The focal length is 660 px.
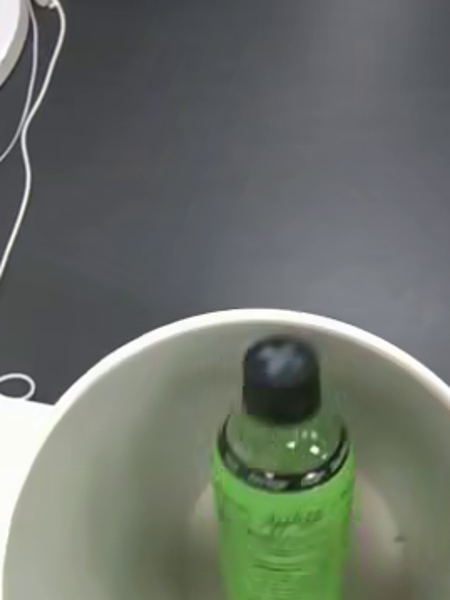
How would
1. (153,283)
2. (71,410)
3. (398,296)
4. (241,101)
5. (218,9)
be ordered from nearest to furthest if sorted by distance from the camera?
1. (71,410)
2. (398,296)
3. (153,283)
4. (241,101)
5. (218,9)

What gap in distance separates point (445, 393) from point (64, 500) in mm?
172

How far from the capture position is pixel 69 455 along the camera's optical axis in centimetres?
28.6

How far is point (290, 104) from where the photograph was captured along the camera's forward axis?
56.59 inches

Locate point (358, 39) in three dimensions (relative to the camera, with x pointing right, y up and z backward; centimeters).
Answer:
(28.7, 55.7, -147.3)

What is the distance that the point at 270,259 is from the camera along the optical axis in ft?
4.288

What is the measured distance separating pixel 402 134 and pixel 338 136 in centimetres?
12.6

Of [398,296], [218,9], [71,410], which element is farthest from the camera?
[218,9]

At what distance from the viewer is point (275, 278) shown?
1289 millimetres

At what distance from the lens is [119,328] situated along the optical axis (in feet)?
4.268

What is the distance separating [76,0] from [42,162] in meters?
0.453

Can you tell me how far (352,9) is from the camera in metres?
1.506

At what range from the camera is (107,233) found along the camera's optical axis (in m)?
1.387

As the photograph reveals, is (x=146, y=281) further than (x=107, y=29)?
No

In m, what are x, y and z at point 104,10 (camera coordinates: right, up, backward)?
(-0.287, 0.684, -1.625)

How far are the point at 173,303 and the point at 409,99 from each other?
64.1cm

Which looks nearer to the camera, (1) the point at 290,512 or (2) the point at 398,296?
(1) the point at 290,512

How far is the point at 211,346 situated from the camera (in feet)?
0.965

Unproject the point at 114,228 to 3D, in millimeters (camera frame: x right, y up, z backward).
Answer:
(-230, 147, -1390)

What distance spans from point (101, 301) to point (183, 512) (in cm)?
92.5

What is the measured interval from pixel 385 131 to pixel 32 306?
803 mm

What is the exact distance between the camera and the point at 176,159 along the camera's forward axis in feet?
4.691

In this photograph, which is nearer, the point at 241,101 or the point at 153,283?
the point at 153,283
